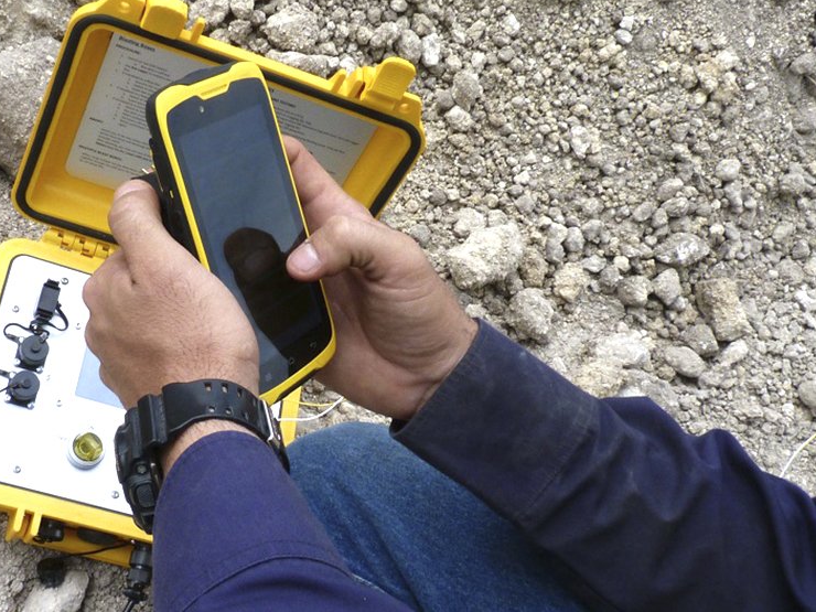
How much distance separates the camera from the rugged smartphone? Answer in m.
~0.721 metres
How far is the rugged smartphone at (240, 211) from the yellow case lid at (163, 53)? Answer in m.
~0.118 metres
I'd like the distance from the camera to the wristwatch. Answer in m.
~0.655 metres
